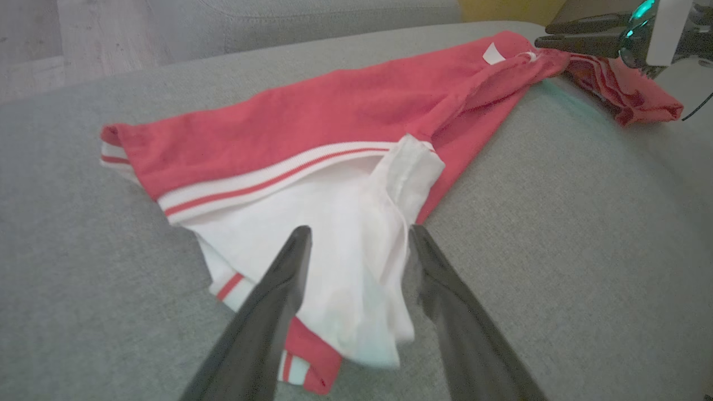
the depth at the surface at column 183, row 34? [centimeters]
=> The depth is 43.9 cm.
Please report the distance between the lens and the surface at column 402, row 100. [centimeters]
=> It's about 21.2 cm away.
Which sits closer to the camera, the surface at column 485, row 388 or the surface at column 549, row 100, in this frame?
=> Pretty sure it's the surface at column 485, row 388.
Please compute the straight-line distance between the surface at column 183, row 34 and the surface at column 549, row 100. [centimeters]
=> Best guess: 53.2 cm.
